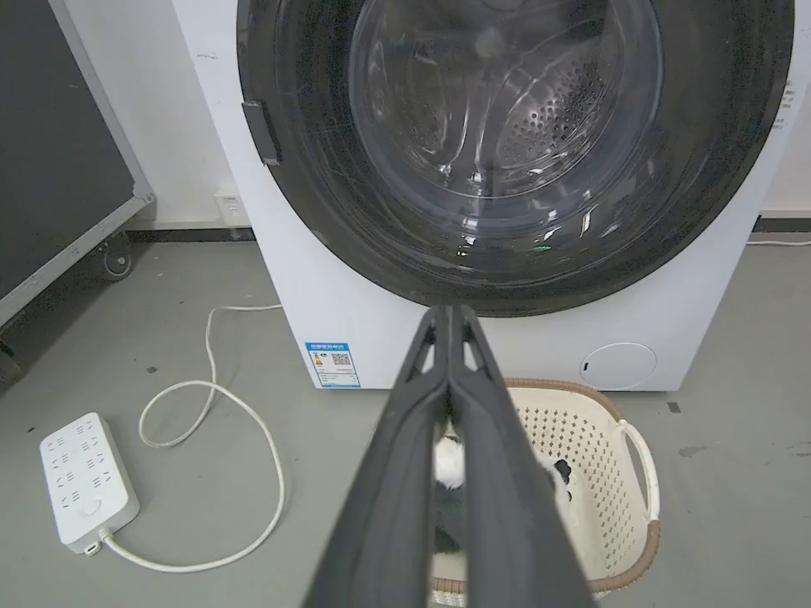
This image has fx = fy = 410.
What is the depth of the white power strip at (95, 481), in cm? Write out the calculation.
True span ≈ 10.9 cm
Edges: (51, 499), (125, 469)
Span in the image = √((125 − 51)² + (499 − 469)²) = 80 px
Depth = focal length × true span ÷ span in the image = 410 × 10.9 ÷ 80 = 55.9 cm
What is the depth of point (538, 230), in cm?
48.5
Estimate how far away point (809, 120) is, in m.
0.89
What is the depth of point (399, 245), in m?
0.48
